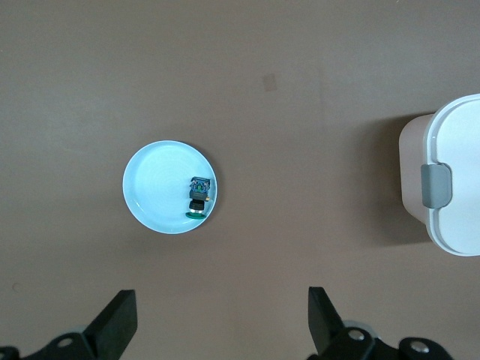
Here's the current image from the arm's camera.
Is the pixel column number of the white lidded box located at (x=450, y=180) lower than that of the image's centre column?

No.

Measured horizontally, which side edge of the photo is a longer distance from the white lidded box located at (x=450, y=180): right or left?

Left.

